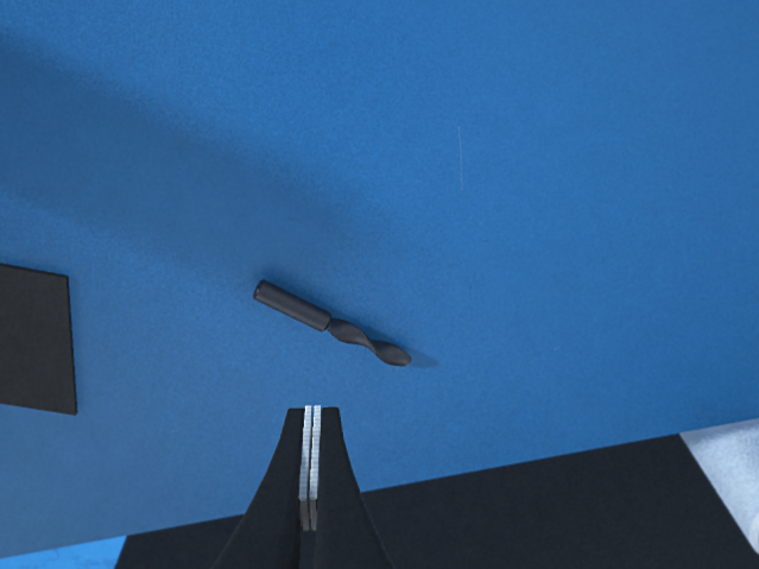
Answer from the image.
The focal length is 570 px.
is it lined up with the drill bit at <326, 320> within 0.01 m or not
no
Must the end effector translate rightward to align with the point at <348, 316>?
yes
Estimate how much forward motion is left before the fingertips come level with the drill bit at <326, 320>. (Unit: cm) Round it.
9 cm along the approach axis.
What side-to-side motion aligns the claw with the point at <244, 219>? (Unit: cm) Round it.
I'd say 3 cm left.
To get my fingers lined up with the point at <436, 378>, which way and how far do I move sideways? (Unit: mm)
56 mm right, approximately.
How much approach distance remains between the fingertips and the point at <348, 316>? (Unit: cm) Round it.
10 cm.
